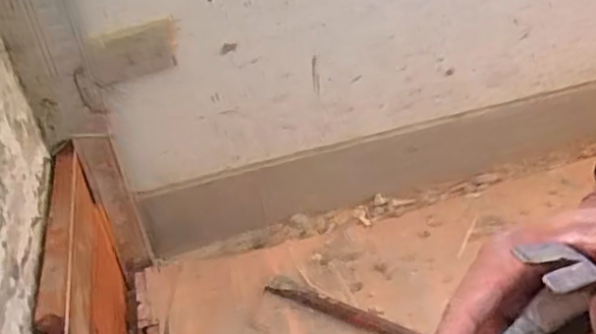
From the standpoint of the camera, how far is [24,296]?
41.2 centimetres

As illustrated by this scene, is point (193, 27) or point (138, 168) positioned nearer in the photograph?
point (193, 27)

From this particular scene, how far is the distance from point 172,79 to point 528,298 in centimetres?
38.0

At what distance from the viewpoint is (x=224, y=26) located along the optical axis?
563mm

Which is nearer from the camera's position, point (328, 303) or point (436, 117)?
point (328, 303)

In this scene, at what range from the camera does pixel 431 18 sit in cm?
62.1

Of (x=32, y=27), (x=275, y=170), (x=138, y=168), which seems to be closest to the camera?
(x=32, y=27)

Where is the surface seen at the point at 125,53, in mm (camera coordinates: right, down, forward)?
(-154, -101, 539)

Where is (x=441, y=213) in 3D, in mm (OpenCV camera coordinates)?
(165, 54, 708)

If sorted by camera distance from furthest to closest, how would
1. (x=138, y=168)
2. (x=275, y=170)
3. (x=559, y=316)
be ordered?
(x=275, y=170), (x=138, y=168), (x=559, y=316)

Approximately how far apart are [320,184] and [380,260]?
0.113m

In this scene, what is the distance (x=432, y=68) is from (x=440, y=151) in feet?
0.376

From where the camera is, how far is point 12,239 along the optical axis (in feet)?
1.363

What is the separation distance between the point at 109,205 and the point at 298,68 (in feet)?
0.776

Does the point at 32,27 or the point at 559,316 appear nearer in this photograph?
the point at 559,316

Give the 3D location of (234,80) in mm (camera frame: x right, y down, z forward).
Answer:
(-63, -86, 599)

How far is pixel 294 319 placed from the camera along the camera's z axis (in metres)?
0.600

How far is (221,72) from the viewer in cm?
58.9

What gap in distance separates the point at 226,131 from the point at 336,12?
0.164 meters

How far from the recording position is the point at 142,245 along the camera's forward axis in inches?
25.82

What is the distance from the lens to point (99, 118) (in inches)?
22.05

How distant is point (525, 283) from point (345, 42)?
35.7 cm

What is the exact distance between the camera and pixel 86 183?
23.18 inches
